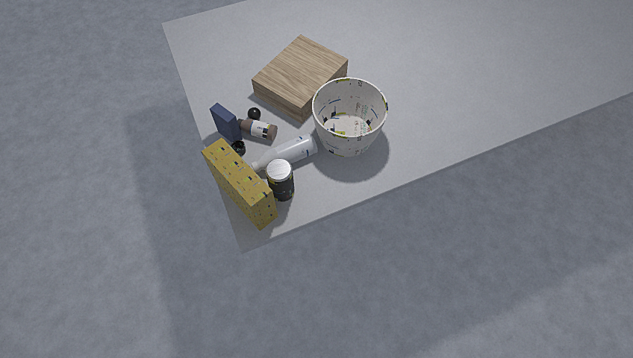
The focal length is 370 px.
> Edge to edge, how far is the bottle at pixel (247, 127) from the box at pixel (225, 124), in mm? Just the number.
8
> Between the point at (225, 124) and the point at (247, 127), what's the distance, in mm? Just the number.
73
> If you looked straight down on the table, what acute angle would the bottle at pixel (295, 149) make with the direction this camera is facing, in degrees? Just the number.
62
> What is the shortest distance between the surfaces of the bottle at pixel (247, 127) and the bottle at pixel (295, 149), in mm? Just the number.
38
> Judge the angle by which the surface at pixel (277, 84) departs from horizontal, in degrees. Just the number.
0
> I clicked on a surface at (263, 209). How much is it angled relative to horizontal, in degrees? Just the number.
90
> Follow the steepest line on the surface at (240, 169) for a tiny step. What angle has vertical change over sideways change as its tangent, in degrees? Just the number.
0
